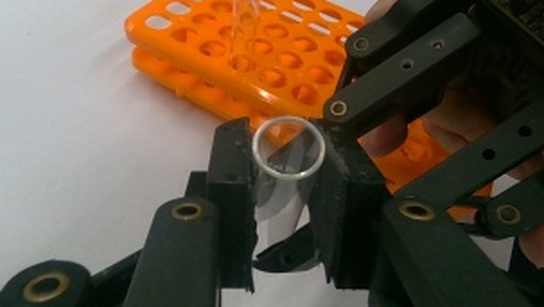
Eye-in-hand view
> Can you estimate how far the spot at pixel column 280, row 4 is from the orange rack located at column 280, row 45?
Roughly 0.049 metres.
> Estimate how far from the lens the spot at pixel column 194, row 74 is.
Roughly 0.246 metres.
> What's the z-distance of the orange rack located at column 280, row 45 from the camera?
Roughly 0.260 metres.
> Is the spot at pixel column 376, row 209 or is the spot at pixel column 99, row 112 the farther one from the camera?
The spot at pixel column 99, row 112.
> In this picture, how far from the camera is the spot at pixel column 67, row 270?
Roughly 0.060 metres.
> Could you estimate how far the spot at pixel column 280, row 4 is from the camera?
Roughly 0.290 metres.
